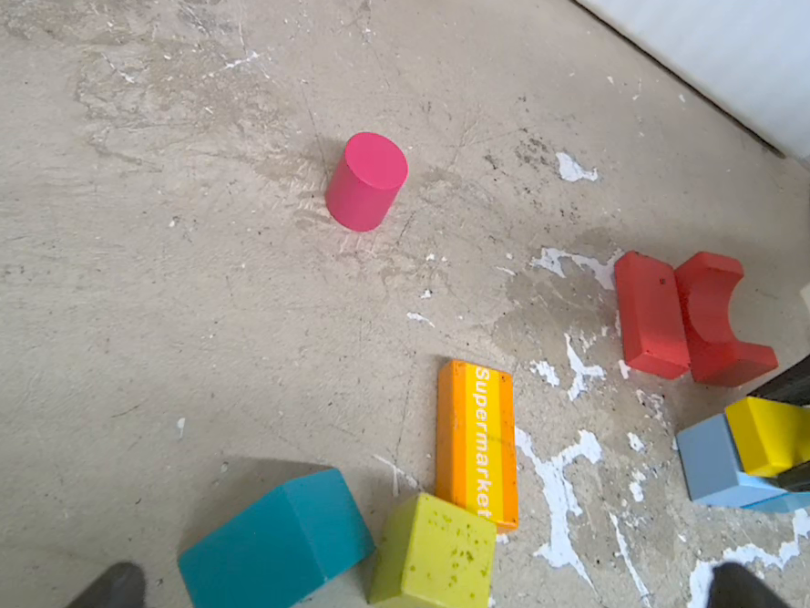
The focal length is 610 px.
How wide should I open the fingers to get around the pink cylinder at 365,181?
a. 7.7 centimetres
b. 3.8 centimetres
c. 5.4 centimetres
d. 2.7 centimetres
d
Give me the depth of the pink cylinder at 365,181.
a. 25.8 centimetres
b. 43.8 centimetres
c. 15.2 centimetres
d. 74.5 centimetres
a
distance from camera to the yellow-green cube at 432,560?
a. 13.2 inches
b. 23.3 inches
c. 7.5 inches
c
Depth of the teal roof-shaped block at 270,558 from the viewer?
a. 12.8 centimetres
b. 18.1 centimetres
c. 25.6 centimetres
b
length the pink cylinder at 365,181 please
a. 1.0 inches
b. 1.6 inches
b
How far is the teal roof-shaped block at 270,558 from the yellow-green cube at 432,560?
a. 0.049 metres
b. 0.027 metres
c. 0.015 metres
a
